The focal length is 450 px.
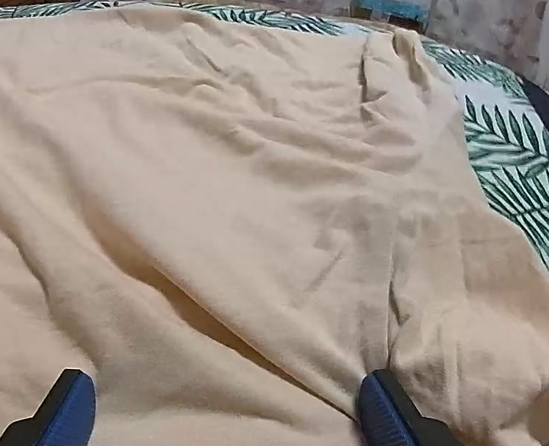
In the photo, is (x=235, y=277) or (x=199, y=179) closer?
(x=235, y=277)

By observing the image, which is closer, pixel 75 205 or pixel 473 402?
pixel 473 402

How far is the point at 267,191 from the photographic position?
0.174m

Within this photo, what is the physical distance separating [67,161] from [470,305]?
157 mm

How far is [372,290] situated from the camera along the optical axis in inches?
5.32

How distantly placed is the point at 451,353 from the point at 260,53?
8.42 inches

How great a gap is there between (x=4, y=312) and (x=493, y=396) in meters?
0.146

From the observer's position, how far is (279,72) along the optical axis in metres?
0.250

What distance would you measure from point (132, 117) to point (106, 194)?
0.184 ft

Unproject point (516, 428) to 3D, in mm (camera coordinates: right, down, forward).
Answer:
(66, 52, 101)

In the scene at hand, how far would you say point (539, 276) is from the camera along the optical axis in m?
0.131

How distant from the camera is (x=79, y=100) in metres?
0.208

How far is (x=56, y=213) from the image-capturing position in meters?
0.154

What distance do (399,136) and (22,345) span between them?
0.555ft

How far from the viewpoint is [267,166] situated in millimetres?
184

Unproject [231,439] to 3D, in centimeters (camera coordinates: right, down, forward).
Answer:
(-1.0, 5.4, 10.5)

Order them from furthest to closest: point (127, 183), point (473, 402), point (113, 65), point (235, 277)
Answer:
1. point (113, 65)
2. point (127, 183)
3. point (235, 277)
4. point (473, 402)

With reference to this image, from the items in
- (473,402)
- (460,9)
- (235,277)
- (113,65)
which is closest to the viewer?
(473,402)

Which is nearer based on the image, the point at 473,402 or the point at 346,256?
the point at 473,402

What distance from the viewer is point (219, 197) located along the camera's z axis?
16.7 cm

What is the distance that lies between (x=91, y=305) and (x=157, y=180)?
0.059 metres

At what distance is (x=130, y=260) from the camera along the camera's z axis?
0.141 metres

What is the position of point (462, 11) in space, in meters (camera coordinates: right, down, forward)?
(0.848, -0.942, 1.756)
